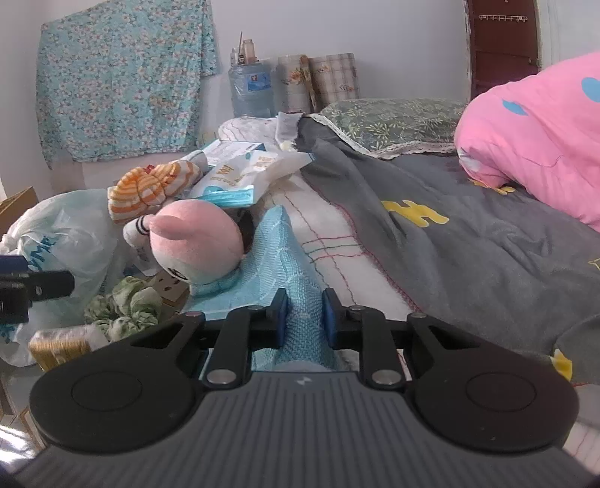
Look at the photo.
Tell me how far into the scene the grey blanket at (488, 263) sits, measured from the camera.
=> 0.201 m.
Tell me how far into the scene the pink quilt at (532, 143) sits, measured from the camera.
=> 0.298 m.
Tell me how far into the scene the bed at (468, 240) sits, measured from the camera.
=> 0.230 m.
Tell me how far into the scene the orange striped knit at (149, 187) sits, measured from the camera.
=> 0.240 m.
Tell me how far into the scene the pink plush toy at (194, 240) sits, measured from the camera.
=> 0.209 m.
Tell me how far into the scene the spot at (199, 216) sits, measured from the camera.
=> 0.217 m.
